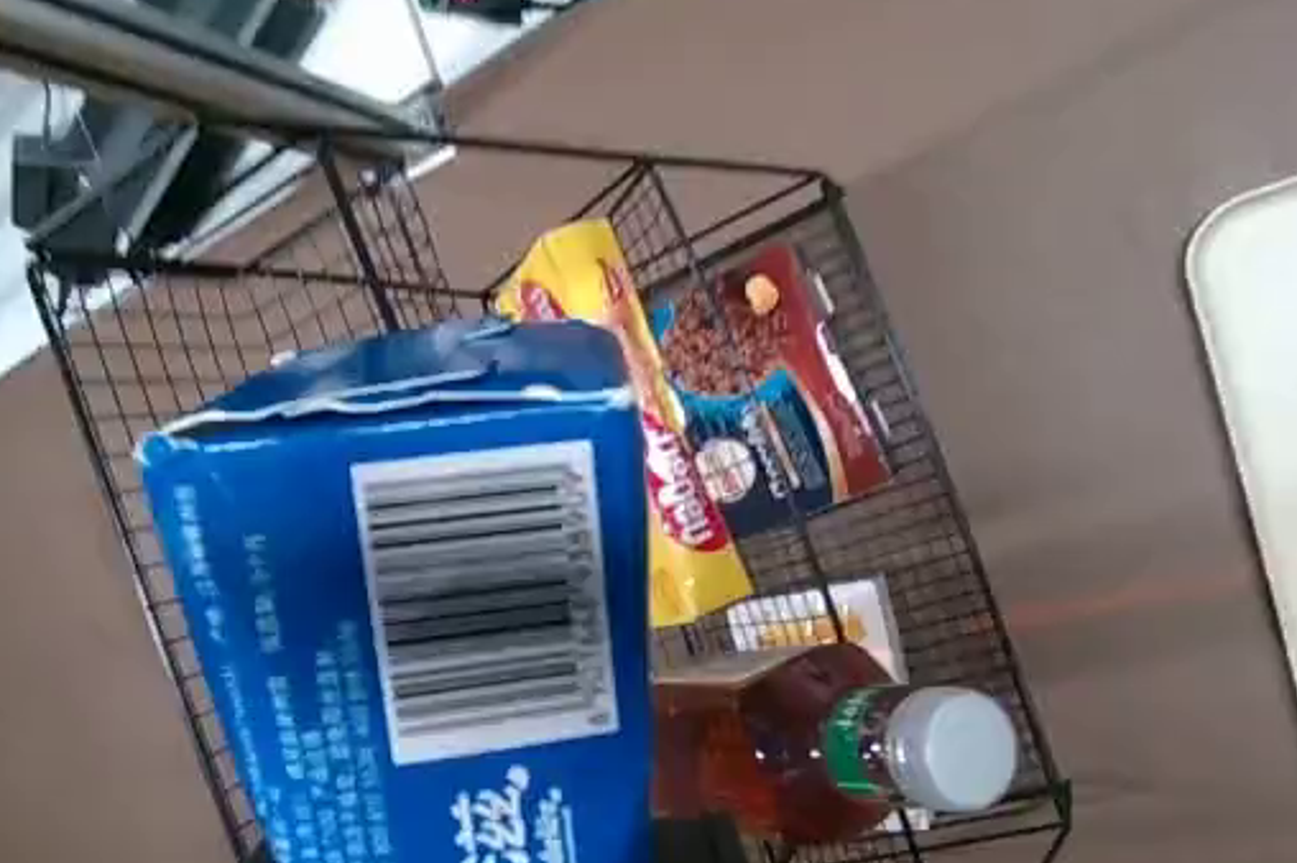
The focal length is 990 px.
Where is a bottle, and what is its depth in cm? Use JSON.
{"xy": [802, 744], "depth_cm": 36.8}
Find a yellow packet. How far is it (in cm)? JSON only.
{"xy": [570, 277], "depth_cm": 46.4}
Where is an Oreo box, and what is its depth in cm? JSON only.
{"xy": [399, 519], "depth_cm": 9.1}
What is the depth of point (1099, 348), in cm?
56.4
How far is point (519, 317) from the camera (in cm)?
51.2
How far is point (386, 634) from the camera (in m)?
0.095
